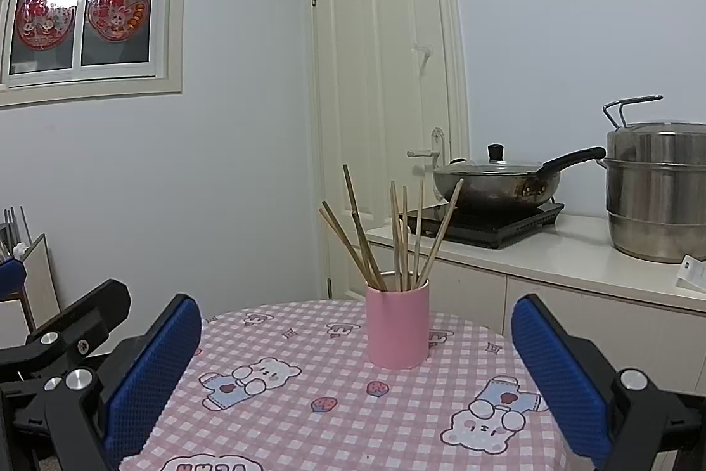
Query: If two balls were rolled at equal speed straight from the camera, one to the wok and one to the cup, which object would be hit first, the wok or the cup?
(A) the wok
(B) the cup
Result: B
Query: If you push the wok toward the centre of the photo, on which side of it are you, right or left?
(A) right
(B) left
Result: A
